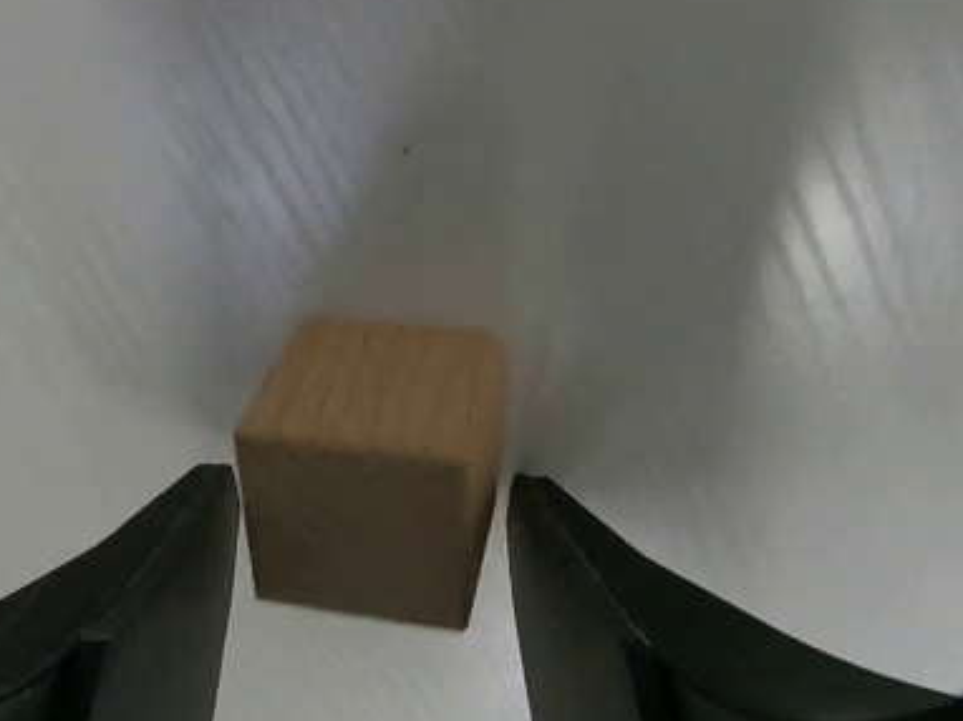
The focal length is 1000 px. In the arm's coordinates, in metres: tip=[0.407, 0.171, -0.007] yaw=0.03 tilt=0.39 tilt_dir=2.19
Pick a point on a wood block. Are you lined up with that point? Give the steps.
Wood block: pixel (371, 432)
Going straight down, the gripper lands at: (362, 501)
Error right in the image ≈ 0.005 m
Error up in the image ≈ 0.023 m
Image right, in the arm's axes = (cos(yaw), sin(yaw)) = (cos(0.03), sin(0.03)) = (1.000, 0.030)
Image up, in the arm's axes = (-sin(yaw), cos(yaw)) = (-0.030, 1.000)
Move = error right × image right + error up × image up = 0.005 × (1.000, 0.030) + 0.023 × (-0.030, 1.000) = (0.004, 0.023) m
New position = tip + move = (0.407, 0.171) + (0.004, 0.023) = (0.411, 0.194) m
Distance to move = √(0.004² + 0.023²) = 0.023 m
Lined up (within 0.02 m)? 0.023 ≥ 0.02, so no
